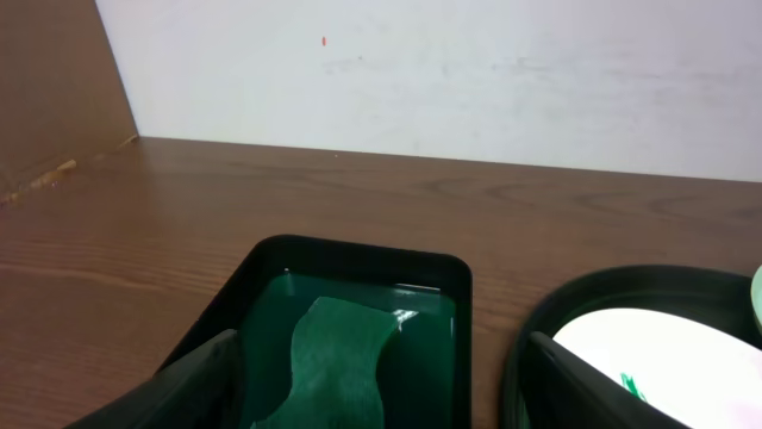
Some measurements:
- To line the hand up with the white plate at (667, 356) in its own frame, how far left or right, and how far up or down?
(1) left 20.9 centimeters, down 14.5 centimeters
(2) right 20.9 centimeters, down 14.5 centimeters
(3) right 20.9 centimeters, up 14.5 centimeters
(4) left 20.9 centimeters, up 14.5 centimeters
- (2)
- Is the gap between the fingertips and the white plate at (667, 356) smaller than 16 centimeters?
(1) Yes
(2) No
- (2)
